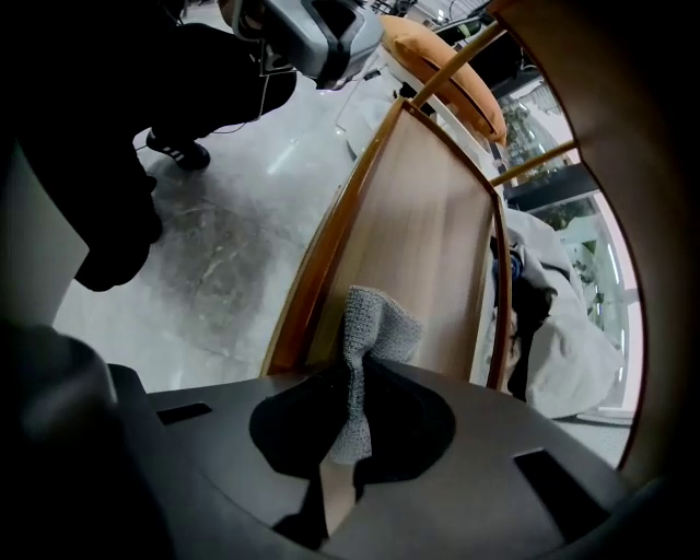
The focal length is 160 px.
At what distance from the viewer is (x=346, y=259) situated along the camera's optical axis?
0.370ft

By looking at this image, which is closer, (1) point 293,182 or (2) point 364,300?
(2) point 364,300

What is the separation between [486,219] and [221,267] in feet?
2.258

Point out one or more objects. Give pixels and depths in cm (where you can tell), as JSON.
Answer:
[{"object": "shelf board", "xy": [428, 241], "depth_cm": 17.2}, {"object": "cloth", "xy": [366, 343], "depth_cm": 10.2}, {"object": "orange cushion", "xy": [438, 49]}]

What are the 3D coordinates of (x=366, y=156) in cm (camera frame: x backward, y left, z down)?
(-12.8, -0.9, -10.8)

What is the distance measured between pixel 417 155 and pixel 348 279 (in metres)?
0.197

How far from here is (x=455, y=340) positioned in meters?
0.186

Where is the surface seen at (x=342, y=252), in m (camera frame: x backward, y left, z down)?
(-0.111, 0.009, -0.018)

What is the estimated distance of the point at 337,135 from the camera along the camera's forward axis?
2.106 ft

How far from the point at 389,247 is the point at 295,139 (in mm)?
758

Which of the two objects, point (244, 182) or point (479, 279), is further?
point (244, 182)

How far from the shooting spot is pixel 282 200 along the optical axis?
51.9 cm

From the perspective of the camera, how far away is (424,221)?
0.566 ft

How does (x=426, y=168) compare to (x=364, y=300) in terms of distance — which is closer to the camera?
(x=364, y=300)

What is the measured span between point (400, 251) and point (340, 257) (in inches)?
2.53

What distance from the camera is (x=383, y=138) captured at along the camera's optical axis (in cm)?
14.5

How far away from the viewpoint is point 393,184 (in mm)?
152

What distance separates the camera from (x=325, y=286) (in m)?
0.097
